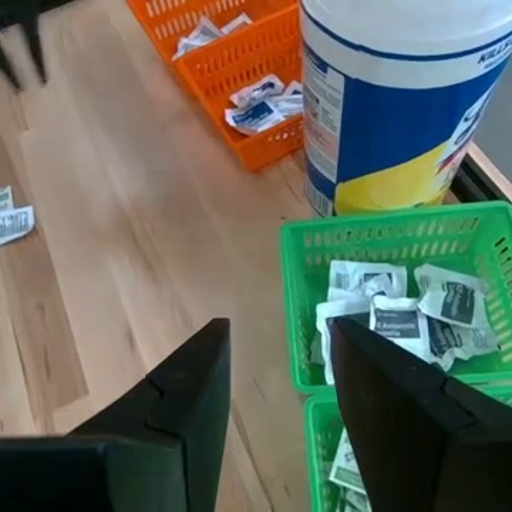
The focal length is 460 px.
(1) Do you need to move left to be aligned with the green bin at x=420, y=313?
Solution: No
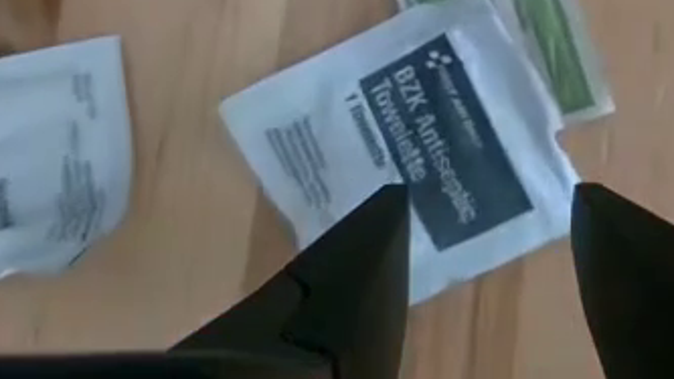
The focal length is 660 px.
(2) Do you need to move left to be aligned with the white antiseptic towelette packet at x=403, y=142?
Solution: Yes
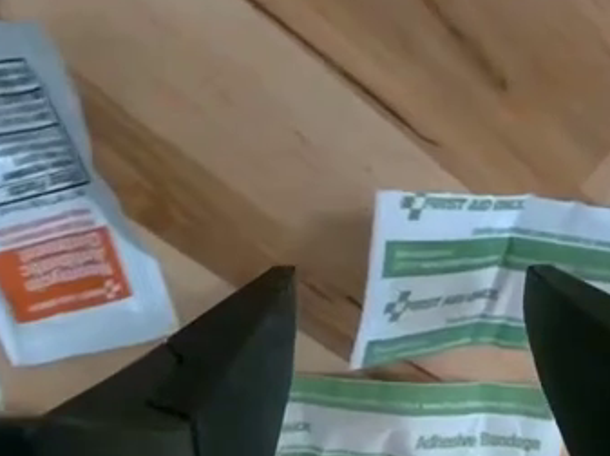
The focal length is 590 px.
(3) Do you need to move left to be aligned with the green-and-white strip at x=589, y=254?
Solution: No
